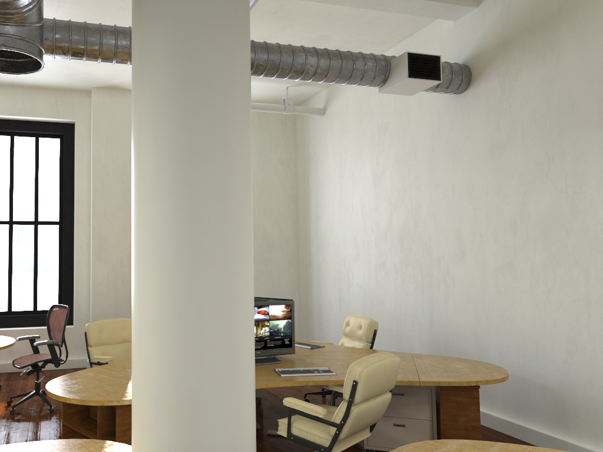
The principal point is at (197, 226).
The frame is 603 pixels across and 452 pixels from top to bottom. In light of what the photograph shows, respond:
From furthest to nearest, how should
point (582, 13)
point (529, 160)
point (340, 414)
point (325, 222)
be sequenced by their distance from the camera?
1. point (325, 222)
2. point (529, 160)
3. point (582, 13)
4. point (340, 414)

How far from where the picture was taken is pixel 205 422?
1955mm

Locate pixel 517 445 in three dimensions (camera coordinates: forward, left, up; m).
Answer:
(2.66, -1.63, -1.12)

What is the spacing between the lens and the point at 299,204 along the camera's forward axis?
934 centimetres

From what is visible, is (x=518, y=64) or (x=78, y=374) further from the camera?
(x=518, y=64)

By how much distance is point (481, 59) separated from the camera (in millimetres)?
5386

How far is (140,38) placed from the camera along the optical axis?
214cm

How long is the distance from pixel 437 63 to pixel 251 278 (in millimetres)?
4061

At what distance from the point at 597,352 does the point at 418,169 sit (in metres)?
2.75

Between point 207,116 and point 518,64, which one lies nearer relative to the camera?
point 207,116

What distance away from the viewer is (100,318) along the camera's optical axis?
8.14 m

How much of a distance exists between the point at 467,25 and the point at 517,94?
109cm

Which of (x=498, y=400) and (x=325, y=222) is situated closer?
(x=498, y=400)

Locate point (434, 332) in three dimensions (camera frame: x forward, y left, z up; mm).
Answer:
(6006, -2734, -1222)

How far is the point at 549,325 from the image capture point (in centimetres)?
462

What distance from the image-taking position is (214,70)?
205cm

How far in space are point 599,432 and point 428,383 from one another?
151 centimetres

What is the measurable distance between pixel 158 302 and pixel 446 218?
485 cm

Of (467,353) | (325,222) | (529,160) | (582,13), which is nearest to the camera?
(582,13)

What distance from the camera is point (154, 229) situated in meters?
2.04

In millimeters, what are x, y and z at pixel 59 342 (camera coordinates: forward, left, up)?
(5992, 1584, -1335)

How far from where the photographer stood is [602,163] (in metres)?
4.19

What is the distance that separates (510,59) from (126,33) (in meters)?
3.67
